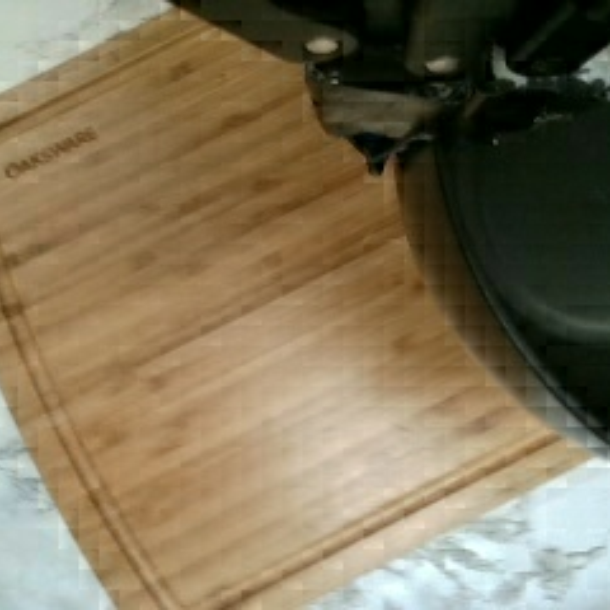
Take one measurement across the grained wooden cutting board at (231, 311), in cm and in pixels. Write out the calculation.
Real size ~ 29.2 cm
Opposite edges: (96, 49), (365, 568)
Size in pixels = sqrt((365 - 96)**2 + (568 - 49)**2) = 585 px
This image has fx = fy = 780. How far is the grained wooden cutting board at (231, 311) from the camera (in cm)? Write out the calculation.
Depth = focal length * real size / size in pixels = 780 * 29.2 / 585 = 38.9 cm
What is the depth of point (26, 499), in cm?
39.7
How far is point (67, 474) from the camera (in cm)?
38.1
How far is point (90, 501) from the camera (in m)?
0.379
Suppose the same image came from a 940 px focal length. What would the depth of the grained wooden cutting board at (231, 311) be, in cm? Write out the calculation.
Depth = focal length * real size / size in pixels = 940 * 29.2 / 585 = 46.9 cm
